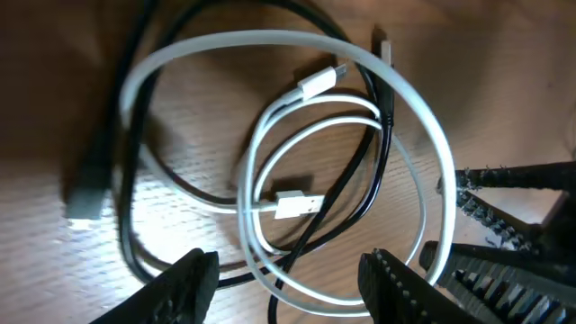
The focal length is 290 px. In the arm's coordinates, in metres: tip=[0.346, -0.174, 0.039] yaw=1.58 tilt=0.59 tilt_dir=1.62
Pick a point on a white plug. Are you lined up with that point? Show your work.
White plug: pixel (297, 203)
Where the gripper would land: (228, 198)
Offset right in the image ≈ 0.034 m
Offset up in the image ≈ -0.010 m
Image right, in the arm's axes = (cos(yaw), sin(yaw)) = (cos(1.58), sin(1.58)) = (-0.009, 1.000)
Image up, in the arm's axes = (-sin(yaw), cos(yaw)) = (-1.000, -0.009)
Move = offset right * image right + offset up * image up = 0.034 * (-0.009, 1.000) + (-0.010) * (-1.000, -0.009) = (0.010, 0.034) m
Target = tip + move = (0.346, -0.174) + (0.010, 0.034) = (0.356, -0.140) m
Length of the move = sqrt(0.010^2 + 0.034^2) = 0.035 m
Lined up (within 0.02 m)? 0.035 >= 0.02, so no
